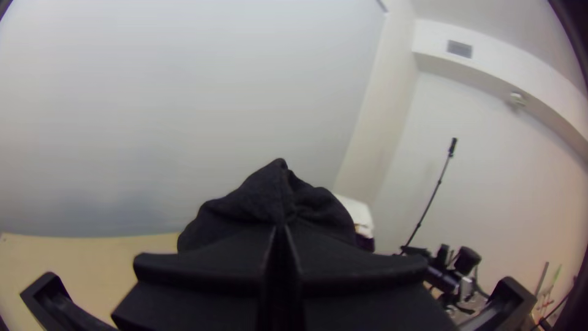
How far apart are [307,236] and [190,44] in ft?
1.912

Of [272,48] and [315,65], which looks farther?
[315,65]

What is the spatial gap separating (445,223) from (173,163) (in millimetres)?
2077

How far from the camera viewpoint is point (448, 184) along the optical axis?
56.46 inches

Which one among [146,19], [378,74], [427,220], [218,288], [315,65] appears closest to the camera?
[218,288]

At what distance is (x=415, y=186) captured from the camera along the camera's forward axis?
1.638 m

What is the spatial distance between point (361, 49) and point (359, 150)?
24.73 inches

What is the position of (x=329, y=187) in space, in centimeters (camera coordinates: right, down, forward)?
(29.1, 10.5, 121.2)

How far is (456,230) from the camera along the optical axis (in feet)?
4.427

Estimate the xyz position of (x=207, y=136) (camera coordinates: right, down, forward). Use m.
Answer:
(-0.218, -0.101, 0.615)

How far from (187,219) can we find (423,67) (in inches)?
84.42

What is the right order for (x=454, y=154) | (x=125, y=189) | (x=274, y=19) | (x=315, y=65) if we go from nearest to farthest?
(x=125, y=189)
(x=274, y=19)
(x=315, y=65)
(x=454, y=154)

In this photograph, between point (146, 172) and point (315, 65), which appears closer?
point (146, 172)

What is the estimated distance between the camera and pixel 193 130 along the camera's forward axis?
1.895 feet

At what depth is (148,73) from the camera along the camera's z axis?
0.422 m

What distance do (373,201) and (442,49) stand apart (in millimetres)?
1576

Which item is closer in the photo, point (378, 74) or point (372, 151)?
point (378, 74)

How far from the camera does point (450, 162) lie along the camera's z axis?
1.419 m

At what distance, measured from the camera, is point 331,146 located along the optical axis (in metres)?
1.060

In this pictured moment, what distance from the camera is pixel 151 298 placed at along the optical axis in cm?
3.3

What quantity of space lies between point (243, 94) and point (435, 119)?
1.756 m

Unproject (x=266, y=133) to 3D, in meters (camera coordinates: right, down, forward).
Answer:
(-0.046, -0.131, 0.760)

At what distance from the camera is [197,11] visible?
42.0cm
